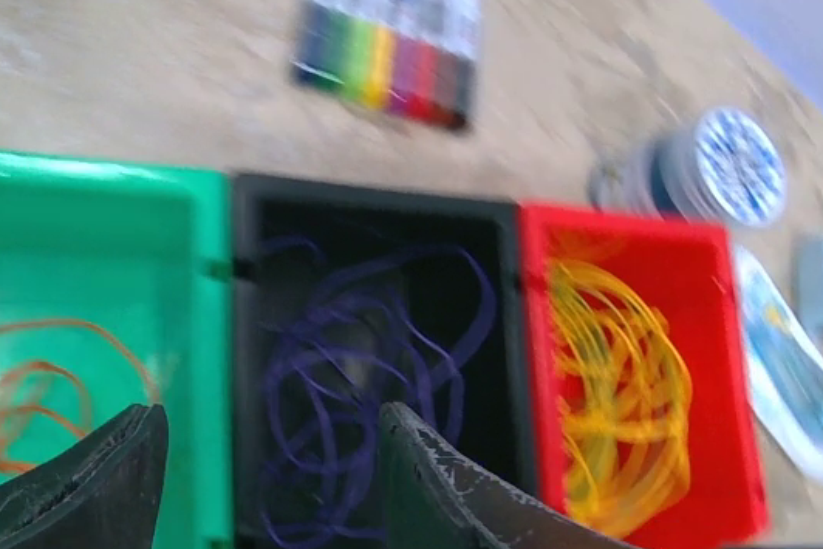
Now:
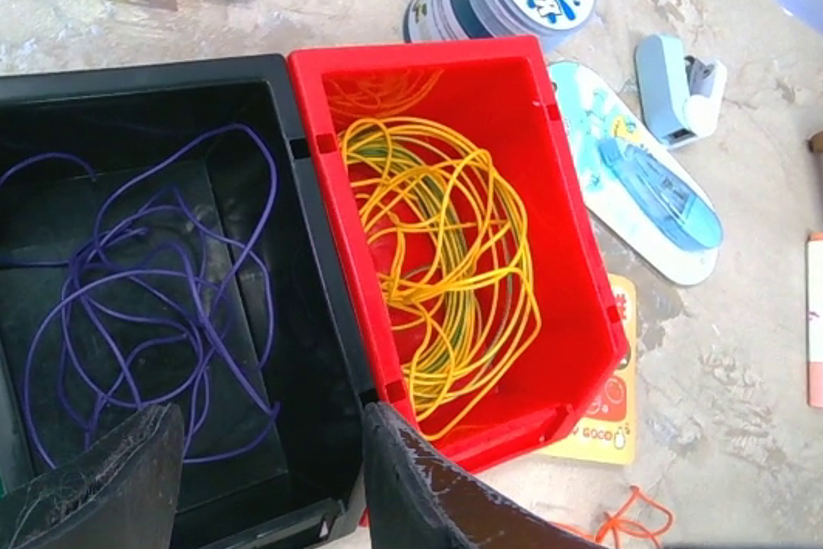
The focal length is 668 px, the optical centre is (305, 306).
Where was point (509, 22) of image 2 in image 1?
[703, 208]
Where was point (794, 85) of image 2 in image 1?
out of view
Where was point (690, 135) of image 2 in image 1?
out of view
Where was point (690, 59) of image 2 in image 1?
out of view
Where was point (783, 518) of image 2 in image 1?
out of view
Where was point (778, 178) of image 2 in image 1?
out of view
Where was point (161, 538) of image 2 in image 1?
on the gripper
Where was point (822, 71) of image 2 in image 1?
out of view
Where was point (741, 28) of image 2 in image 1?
out of view
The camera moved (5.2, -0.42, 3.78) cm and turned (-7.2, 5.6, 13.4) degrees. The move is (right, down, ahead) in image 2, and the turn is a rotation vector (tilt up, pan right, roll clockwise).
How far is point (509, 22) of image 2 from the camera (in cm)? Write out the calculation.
Same point in image 1: (703, 208)
Lens distortion: small
Corrected for the turn = (703, 208) rotated by (7.2, -5.6, -13.4) degrees = (589, 46)
Shift in x = 589 - 509 = 80 px
Pixels from centre = 589 - 305 = 284 px
Depth = (focal length * move right - pixels from centre * move ahead) / shift = (668 * 5.2 - 284 * 3.78) / 80 = (3473.6 - 1073.52) / 80 = 2400.08 / 80 = 30.0 cm
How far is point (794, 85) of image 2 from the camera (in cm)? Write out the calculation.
Same point in image 1: out of view, so can't triangulate
Depth ≈ 48.9 cm
